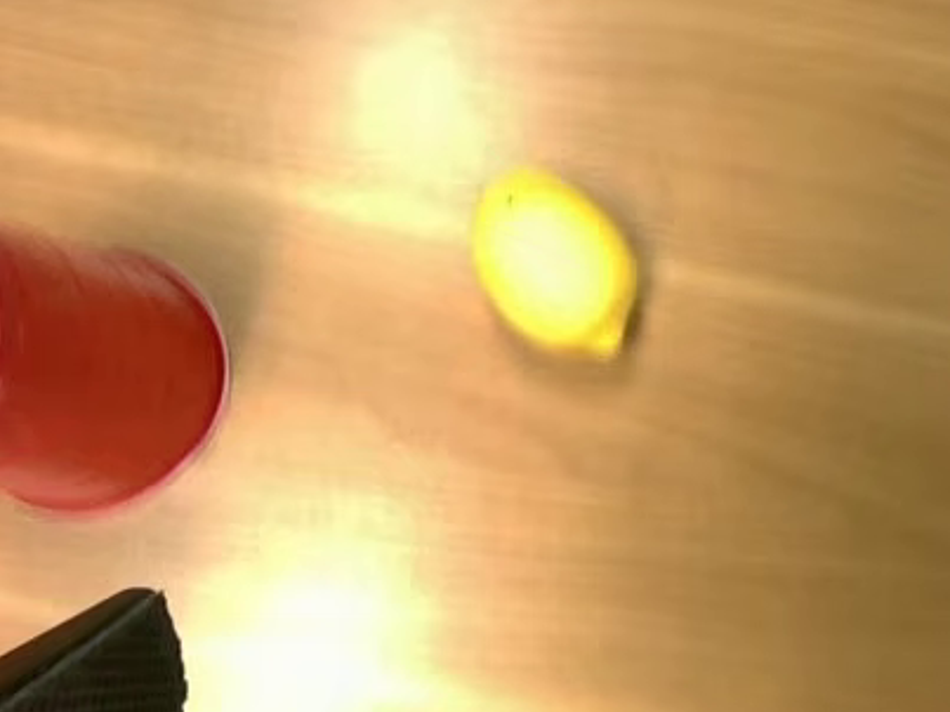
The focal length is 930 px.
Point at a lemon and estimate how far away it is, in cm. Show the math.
Location: (550, 267)
Opposite edges: (484, 195), (624, 335)
Size in pixels = sqrt((624 - 484)^2 + (335 - 195)^2) = 198 px
Real size ≈ 6.5 cm
Depth = focal length * real size / size in pixels = 930 * 6.5 / 198 = 30.5 cm
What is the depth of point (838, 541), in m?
0.33
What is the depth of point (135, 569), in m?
0.32
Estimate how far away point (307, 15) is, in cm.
35.2
